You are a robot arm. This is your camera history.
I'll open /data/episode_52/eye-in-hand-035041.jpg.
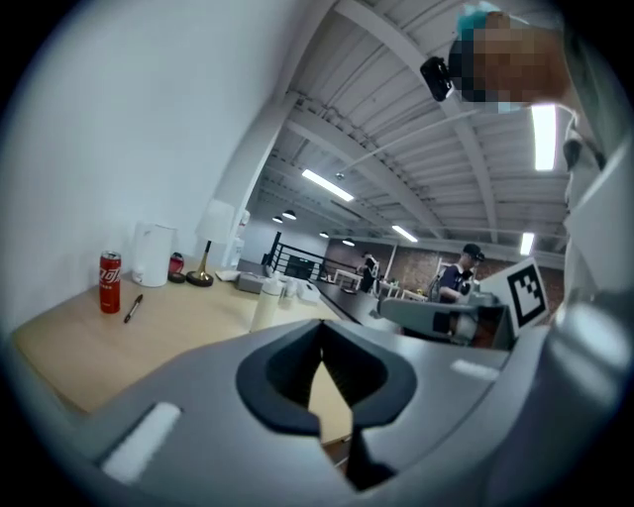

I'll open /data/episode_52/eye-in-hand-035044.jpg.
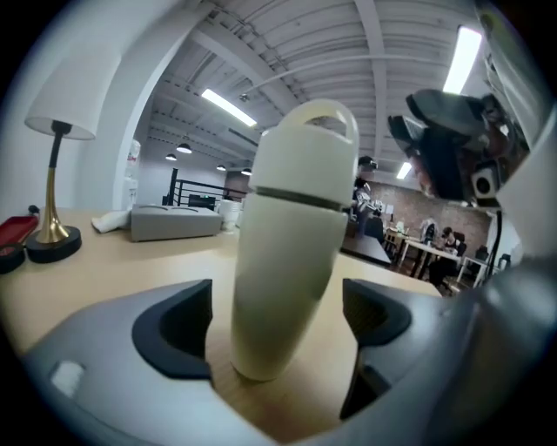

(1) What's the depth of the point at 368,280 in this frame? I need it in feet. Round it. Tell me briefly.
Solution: Approximately 1 ft.
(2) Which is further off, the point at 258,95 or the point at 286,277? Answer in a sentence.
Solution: The point at 258,95 is farther.
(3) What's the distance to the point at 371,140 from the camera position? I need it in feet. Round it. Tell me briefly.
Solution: 9 ft.
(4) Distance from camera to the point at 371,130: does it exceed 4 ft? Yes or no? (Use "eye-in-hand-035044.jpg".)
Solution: yes
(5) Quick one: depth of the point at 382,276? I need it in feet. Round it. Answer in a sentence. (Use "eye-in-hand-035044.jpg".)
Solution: The camera is 1 ft from the point at 382,276.
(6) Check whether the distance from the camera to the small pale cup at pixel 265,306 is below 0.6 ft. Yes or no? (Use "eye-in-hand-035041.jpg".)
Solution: no
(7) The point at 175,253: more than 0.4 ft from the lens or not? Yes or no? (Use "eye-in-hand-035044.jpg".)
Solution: yes
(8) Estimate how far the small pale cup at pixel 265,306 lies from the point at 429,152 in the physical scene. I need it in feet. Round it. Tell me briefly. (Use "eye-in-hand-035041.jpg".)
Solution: About 9 ft.
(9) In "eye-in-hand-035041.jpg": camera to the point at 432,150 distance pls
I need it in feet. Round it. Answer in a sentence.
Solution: I'd estimate 5 ft.
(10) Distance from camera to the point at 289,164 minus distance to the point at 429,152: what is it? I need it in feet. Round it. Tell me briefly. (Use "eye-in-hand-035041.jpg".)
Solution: 6 ft, approximately.
